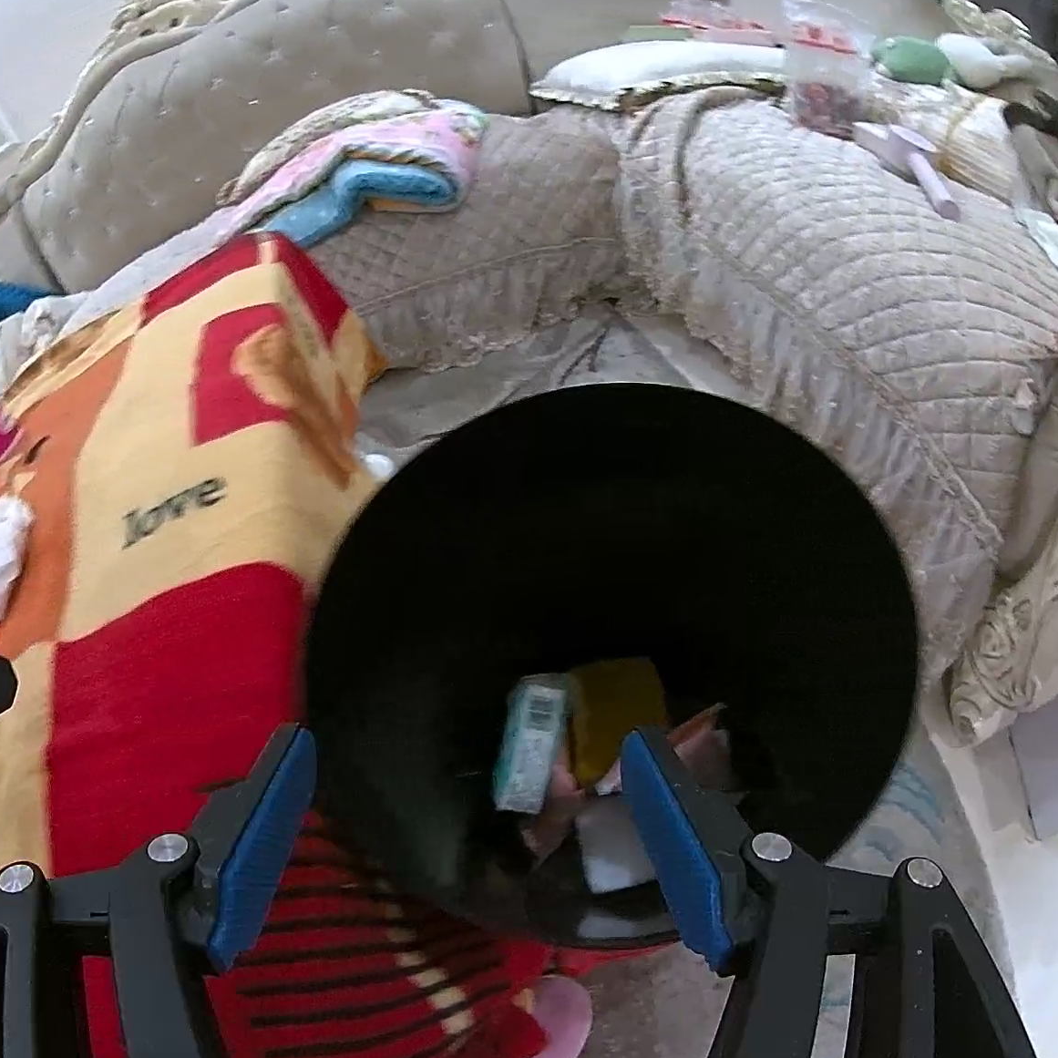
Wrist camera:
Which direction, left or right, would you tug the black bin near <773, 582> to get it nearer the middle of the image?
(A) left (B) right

(A)

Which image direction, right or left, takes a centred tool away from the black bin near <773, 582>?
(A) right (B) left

(B)

